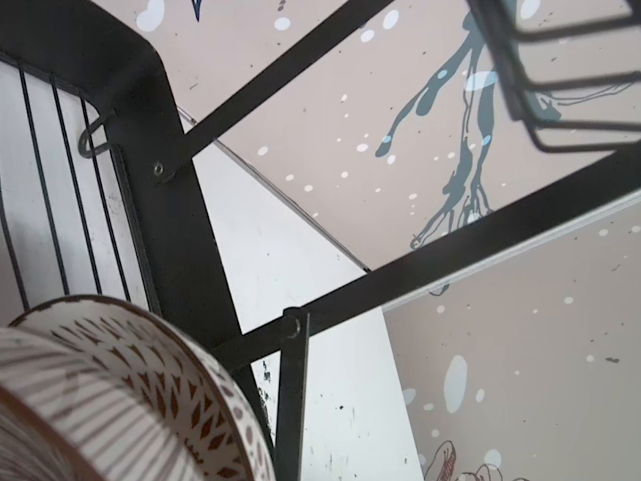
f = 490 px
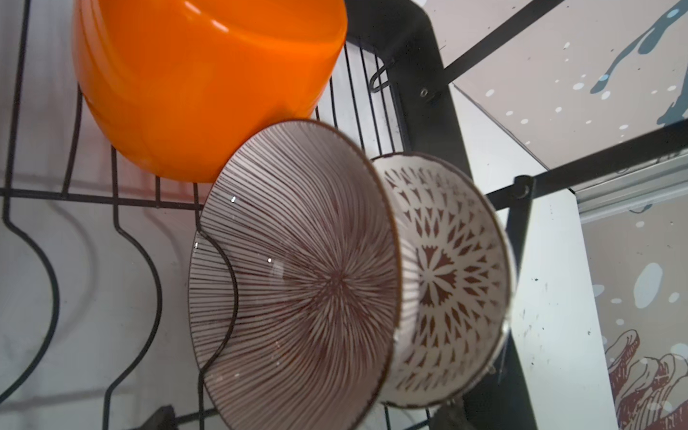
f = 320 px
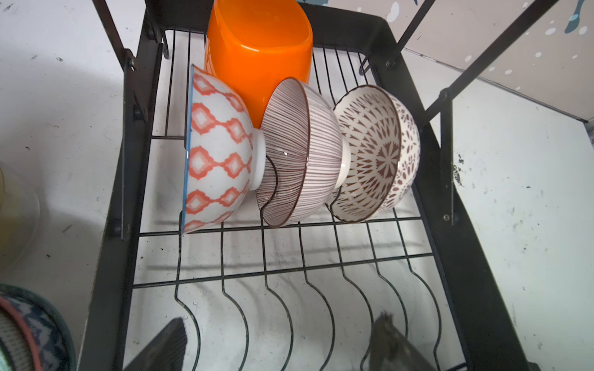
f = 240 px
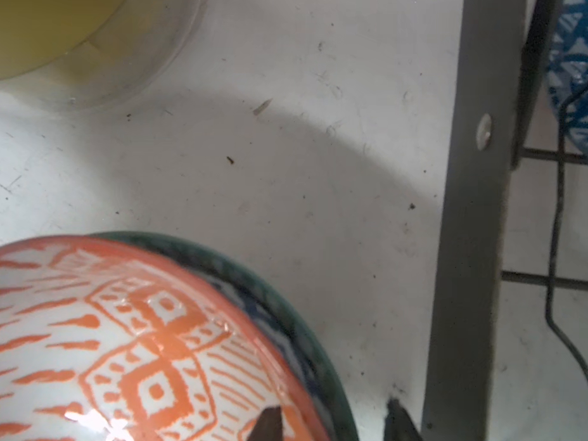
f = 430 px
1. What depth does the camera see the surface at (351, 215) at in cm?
15.8 cm
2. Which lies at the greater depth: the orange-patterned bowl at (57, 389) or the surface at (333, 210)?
the surface at (333, 210)
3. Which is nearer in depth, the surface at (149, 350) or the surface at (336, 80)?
the surface at (149, 350)
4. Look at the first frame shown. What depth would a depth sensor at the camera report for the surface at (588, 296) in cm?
59.3 cm
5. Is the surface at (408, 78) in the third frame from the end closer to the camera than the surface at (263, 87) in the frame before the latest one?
no
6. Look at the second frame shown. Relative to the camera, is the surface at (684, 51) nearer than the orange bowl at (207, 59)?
no
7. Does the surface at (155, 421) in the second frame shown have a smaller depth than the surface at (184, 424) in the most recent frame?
yes
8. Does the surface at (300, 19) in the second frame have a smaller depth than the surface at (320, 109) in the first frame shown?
yes
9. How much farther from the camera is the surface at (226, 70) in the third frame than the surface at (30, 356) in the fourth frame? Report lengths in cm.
8.9 cm
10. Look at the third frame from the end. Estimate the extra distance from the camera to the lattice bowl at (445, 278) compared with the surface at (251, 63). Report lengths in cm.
3.6 cm
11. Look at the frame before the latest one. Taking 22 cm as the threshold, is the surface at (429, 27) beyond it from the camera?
yes
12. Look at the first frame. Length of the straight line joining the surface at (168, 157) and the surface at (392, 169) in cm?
35.7 cm
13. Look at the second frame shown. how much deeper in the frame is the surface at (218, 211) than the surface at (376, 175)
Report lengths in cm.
5.7 cm
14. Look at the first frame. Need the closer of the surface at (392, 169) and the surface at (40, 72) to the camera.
the surface at (40, 72)
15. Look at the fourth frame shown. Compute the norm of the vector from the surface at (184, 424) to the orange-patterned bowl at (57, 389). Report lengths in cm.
3.7 cm
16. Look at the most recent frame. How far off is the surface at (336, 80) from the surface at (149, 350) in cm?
10.8 cm
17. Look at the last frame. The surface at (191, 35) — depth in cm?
16.8 cm
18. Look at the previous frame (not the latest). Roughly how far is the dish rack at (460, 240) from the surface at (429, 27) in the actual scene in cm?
38.4 cm
